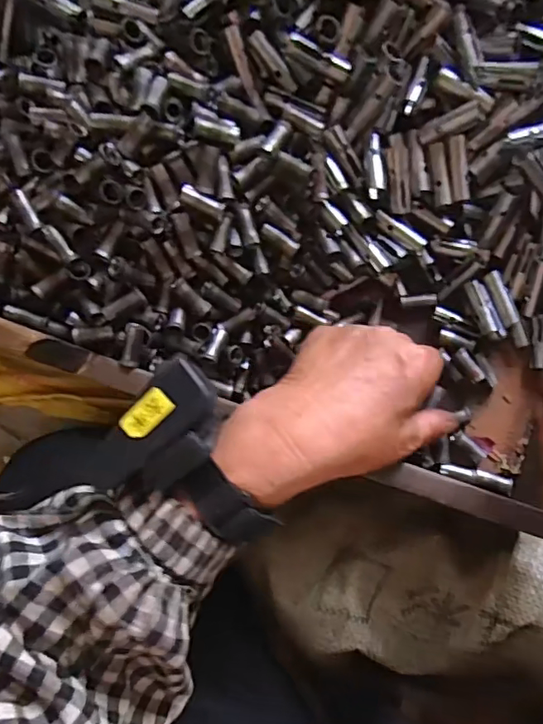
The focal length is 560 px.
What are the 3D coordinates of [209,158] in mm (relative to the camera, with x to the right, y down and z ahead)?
(-31, -107, 336)

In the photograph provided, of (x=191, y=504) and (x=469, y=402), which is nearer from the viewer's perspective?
(x=191, y=504)

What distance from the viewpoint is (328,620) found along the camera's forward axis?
0.352 metres

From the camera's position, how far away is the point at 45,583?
0.258 m

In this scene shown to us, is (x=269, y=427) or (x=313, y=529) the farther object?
(x=313, y=529)

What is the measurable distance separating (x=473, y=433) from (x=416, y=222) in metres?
0.145

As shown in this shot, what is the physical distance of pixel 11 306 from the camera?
36.3cm

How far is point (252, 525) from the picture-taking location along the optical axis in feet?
0.896

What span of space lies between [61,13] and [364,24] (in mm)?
180

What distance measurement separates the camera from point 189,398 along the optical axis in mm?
266

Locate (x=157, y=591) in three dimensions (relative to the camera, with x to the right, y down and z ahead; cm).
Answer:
(-5.3, 11.4, 26.1)

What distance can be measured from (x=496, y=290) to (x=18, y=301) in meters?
0.300

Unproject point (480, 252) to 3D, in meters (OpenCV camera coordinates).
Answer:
(0.140, -0.067, 0.366)

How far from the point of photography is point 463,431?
366mm

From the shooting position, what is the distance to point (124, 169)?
1.099ft

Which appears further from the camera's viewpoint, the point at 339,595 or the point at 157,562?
the point at 339,595

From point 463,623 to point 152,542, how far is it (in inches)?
8.69

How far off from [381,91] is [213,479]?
9.42 inches

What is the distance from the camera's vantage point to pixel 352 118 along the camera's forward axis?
0.357m

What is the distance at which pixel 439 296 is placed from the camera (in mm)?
375

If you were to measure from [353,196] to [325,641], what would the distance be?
29.3 centimetres
